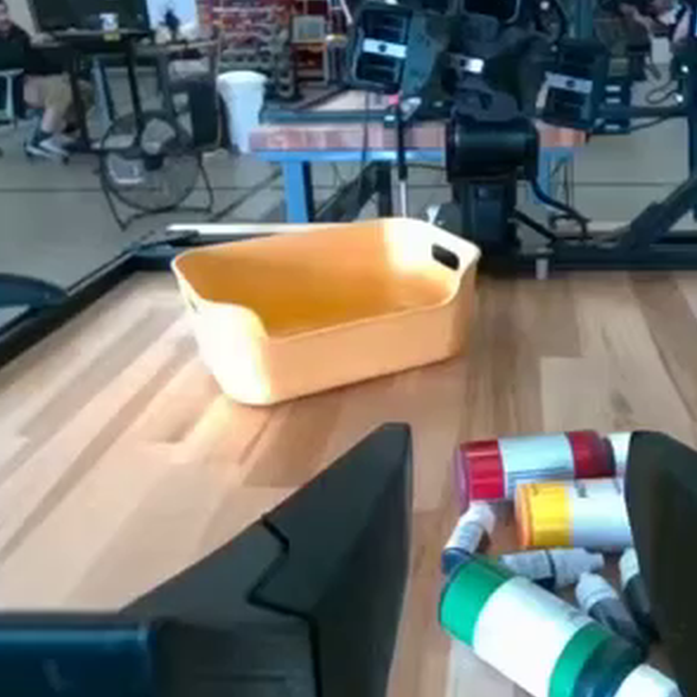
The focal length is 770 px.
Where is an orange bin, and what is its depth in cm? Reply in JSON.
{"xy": [335, 304], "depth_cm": 64.3}
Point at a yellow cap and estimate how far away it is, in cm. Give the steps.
Location: (541, 501)
Opposite edges: (542, 482), (542, 546)
Size in pixels = 546 - 482 = 64 px
Real size ≈ 2.9 cm
Distance from the camera = focal length * real size / size in pixels = 770 * 2.9 / 64 = 34.9 cm
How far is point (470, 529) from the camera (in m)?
0.363
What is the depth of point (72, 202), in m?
4.082
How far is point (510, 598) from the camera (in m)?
0.292
